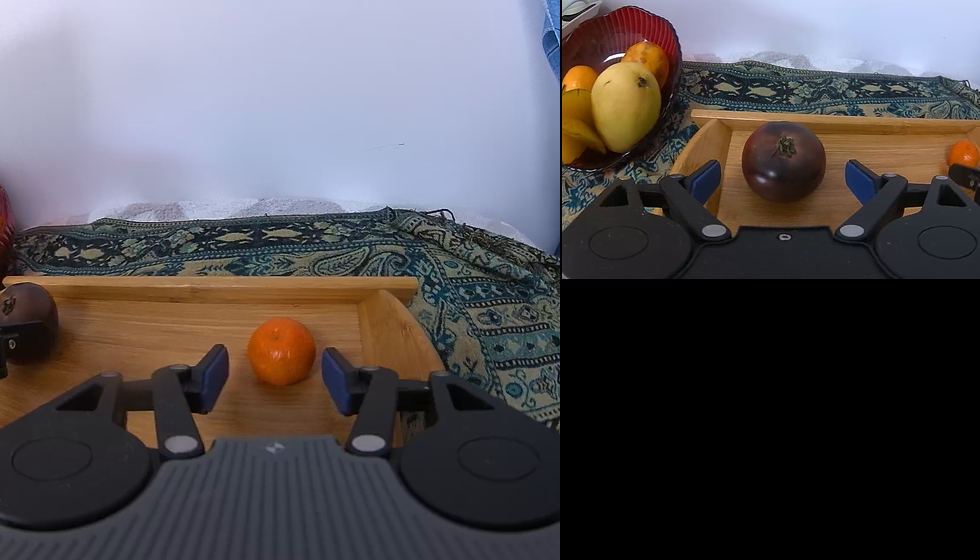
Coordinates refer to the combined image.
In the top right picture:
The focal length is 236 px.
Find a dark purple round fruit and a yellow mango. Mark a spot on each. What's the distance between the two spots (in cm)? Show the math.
Dark purple round fruit: at (783, 160), depth ≈ 16.2 cm
Yellow mango: at (625, 105), depth ≈ 16.9 cm
Difference in the image plane ≈ 14.1 cm
Depth difference = 16.9 − 16.2 = 0.7 cm
Distance = √(difference in the image plane² + depth difference²) = √(14.1² + 0.7²) = 14.1 cm
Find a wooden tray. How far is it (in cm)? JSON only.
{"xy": [880, 142], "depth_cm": 23.2}
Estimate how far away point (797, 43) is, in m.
0.41
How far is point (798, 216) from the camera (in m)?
0.17
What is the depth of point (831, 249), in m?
0.05
